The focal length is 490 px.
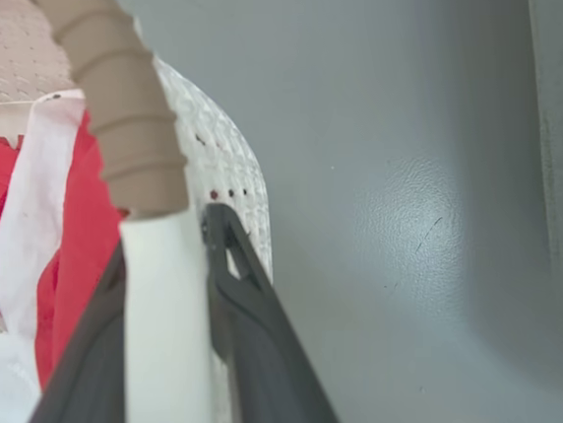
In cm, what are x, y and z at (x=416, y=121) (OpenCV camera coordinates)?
(5.5, -3.8, 21.7)

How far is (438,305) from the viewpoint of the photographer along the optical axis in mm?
220

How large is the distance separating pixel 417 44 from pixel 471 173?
0.188 feet

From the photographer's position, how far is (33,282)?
0.555 feet

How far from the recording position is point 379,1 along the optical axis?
0.215m

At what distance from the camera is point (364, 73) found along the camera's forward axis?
0.217 metres

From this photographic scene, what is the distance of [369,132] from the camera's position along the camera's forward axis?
219mm

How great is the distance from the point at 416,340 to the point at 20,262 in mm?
165

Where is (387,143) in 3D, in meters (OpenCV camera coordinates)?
(0.044, -0.029, 0.218)

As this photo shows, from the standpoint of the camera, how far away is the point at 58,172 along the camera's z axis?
17.9 cm

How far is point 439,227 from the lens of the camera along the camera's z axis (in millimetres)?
218

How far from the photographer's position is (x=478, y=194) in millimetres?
218

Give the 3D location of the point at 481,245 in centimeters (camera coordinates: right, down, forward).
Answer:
(7.8, 1.3, 21.8)

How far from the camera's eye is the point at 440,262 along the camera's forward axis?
21.9 centimetres
